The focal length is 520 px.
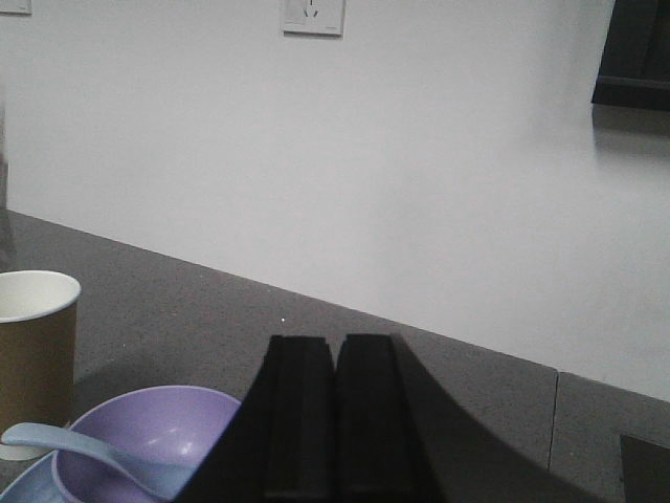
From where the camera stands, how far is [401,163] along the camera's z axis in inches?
25.72

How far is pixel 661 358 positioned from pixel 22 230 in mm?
966

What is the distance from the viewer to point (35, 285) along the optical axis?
442 millimetres

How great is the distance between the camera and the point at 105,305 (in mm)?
673

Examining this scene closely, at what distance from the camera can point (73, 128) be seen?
0.88 metres

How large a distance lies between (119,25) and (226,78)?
0.673ft

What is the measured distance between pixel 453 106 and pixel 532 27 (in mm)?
113

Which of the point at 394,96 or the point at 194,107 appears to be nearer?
the point at 394,96

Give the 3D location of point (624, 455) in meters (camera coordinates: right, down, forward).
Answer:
(0.266, 0.202, 0.479)

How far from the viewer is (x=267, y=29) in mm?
688

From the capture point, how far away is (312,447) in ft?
0.25

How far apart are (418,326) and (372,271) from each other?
0.312ft

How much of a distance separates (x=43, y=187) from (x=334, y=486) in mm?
1030

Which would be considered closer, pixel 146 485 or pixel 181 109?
pixel 146 485

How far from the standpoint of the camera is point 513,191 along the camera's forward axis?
0.60 metres

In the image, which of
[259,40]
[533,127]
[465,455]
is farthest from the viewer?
[259,40]

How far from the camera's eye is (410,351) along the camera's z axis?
4.16 inches

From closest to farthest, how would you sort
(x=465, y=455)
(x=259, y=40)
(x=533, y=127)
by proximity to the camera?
1. (x=465, y=455)
2. (x=533, y=127)
3. (x=259, y=40)

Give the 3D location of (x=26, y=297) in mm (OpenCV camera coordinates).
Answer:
(-257, 52, 438)

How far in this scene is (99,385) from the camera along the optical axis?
1.682ft

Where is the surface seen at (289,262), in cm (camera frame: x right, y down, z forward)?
(-6.5, 4.1, 76.1)

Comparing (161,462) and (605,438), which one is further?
(605,438)

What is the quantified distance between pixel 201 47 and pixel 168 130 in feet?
0.45
